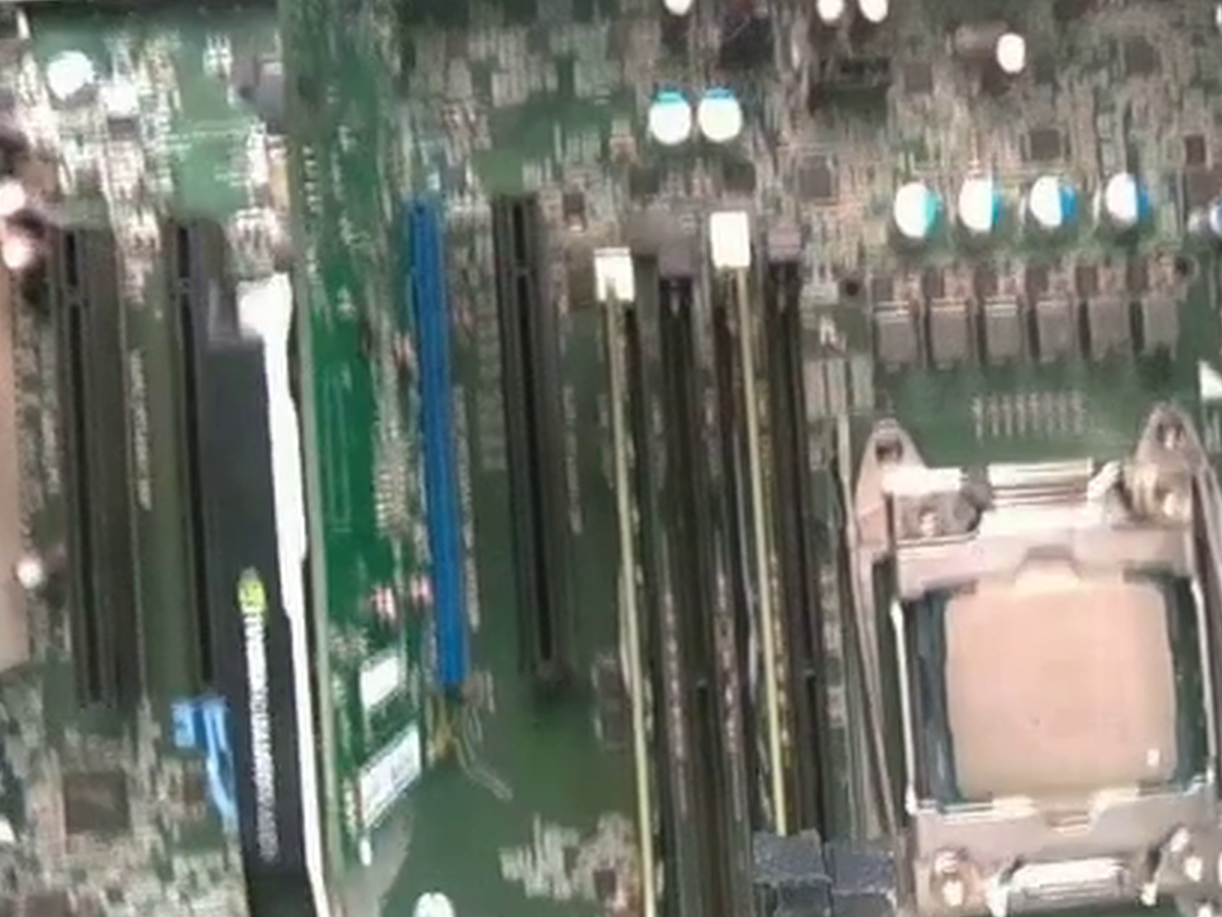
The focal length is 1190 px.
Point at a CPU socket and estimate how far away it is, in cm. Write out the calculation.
Location: (1041, 646)
Endpoints: (1035, 463), (1081, 906)
Size in pixels = sqrt((1081 - 1035)^2 + (906 - 463)^2) = 445 px
Real size: about 8.5 cm
Distance = focal length * real size / size in pixels = 1190 * 8.5 / 445 = 22.7 cm
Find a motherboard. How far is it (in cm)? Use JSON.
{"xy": [844, 374], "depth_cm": 23.1}
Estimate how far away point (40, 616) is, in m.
0.220
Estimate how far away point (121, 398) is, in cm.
22.2
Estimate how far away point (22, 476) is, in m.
0.218
